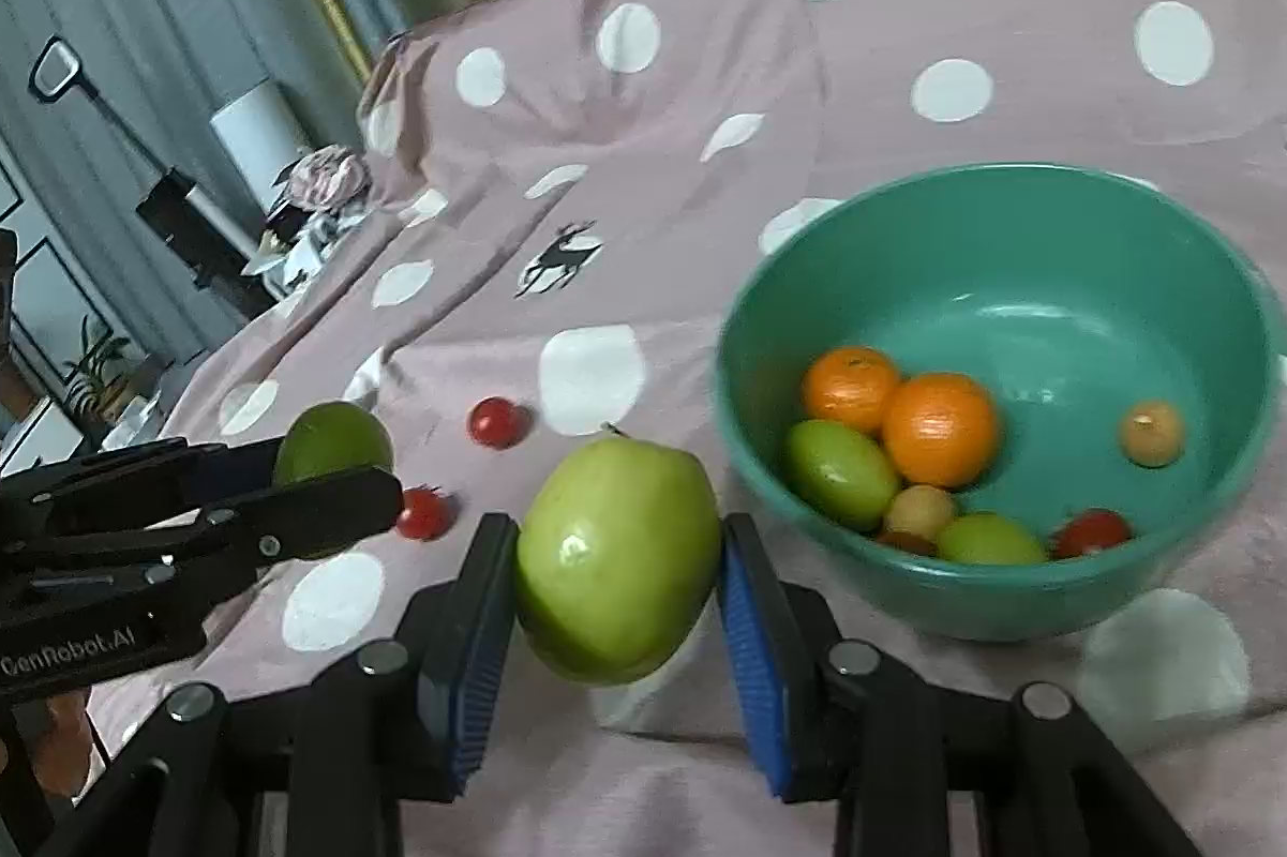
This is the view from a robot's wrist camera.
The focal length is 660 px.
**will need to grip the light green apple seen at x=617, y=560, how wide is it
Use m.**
0.03 metres

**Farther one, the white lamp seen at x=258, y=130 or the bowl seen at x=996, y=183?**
The white lamp

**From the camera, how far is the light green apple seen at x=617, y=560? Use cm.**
10 centimetres

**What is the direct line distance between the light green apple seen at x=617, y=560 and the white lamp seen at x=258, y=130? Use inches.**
54 inches

